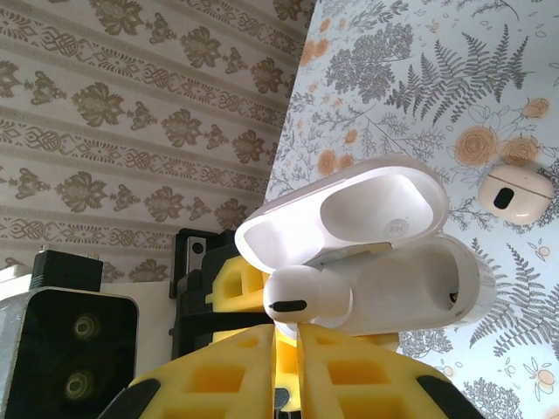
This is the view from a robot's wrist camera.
Q1. Depth to the spot at 197,248, please. Reply in plain English.
A1. I'd say 17.2 cm.

Q2. Judging from the image, how far is the spot at 355,128 from the spot at 205,312? Reply in plain English.
A2. About 39.8 cm, straight-line.

Q3. Verify: the spot at 342,236 has smaller depth from the camera than the spot at 195,339.
A3. yes

Q4. Please identify which of the spot at 205,312 and the spot at 362,306 is nearest the camera. Reply in plain English.
A4. That would be the spot at 362,306.

Q5. Please verify whether the lens is less than 10 cm from the spot at 507,399.
A5. no

Q6. What distance separates the spot at 342,236 from the spot at 197,248? Reply in plain English.
A6. Roughly 10.5 cm.

Q7. Does the spot at 355,128 fall at a range of less than 99 cm from the camera?
A7. yes

Q8. How far are the spot at 362,306 and the spot at 507,399 from each other? Reply in plain English.
A8. It's about 29.8 cm.

